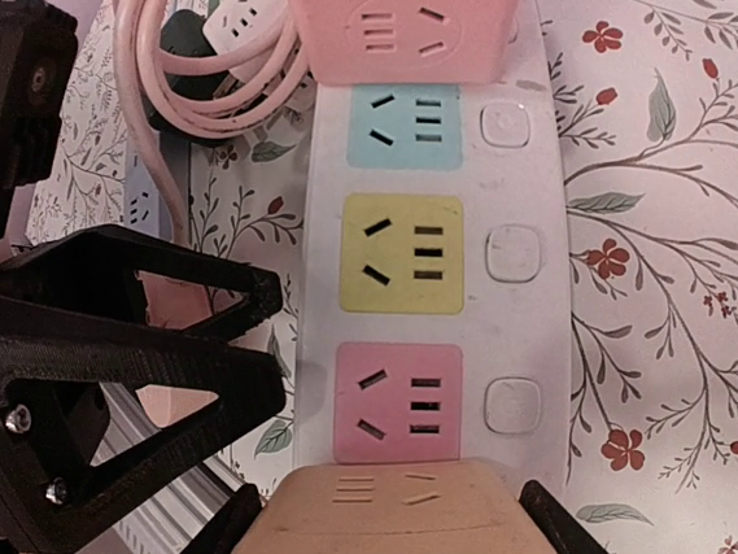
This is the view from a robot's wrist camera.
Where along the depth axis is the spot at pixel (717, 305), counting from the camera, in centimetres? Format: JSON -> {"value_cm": 12.7}
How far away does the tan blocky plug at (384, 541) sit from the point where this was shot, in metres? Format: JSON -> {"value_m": 0.064}
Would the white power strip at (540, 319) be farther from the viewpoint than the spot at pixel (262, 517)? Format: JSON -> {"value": true}
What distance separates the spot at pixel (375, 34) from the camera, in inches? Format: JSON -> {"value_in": 4.2}
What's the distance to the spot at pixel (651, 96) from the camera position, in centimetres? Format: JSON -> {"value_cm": 14.1}
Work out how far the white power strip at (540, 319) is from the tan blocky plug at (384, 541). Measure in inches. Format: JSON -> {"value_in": 2.9}
